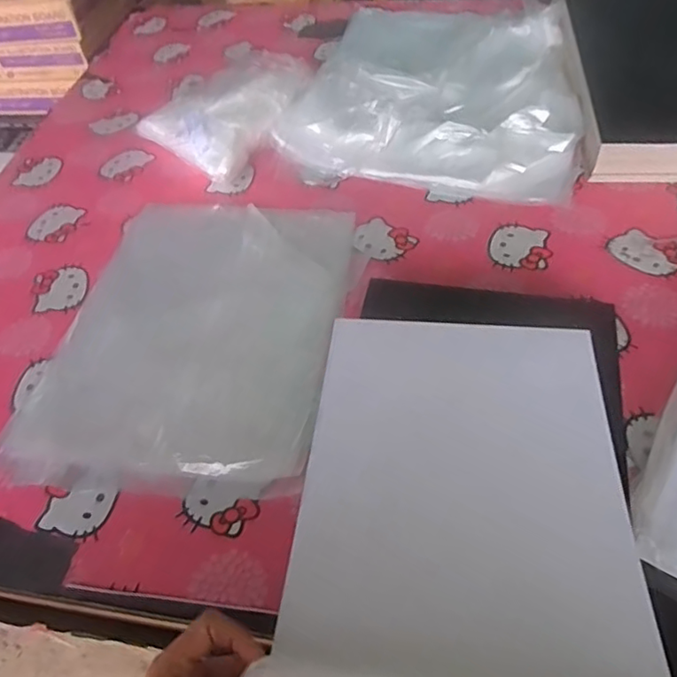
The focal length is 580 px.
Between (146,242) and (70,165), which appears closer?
(146,242)

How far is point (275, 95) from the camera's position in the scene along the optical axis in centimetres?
90.2

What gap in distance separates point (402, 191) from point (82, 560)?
2.021ft

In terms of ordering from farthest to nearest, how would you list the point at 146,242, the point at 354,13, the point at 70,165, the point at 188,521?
the point at 354,13 → the point at 70,165 → the point at 146,242 → the point at 188,521

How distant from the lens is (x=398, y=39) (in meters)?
1.167

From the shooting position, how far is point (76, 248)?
81.3cm

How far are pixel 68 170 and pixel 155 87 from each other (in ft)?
0.899

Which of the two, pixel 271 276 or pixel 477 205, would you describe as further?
pixel 477 205

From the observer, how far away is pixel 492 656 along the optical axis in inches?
15.83

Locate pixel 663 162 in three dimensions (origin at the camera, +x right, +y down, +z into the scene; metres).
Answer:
(0.425, -0.229, 0.797)

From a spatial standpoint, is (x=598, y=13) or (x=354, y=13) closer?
(x=598, y=13)

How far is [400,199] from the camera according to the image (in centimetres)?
83.5

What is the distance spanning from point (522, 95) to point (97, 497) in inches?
33.18

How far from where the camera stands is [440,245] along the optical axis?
0.763 meters

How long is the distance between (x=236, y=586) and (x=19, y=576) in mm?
202

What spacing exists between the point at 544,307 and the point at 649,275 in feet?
0.568

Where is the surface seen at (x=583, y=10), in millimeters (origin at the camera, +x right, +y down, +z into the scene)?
(418, -562, 1052)

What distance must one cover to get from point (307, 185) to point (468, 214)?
23.8cm

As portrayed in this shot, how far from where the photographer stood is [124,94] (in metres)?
1.110

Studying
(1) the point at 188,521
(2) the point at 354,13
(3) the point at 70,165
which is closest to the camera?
(1) the point at 188,521

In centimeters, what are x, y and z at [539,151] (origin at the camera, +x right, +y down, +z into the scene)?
(28.1, -26.3, 85.0)

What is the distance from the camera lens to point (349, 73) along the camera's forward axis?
93.2 cm

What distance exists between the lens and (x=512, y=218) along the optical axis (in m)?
0.787
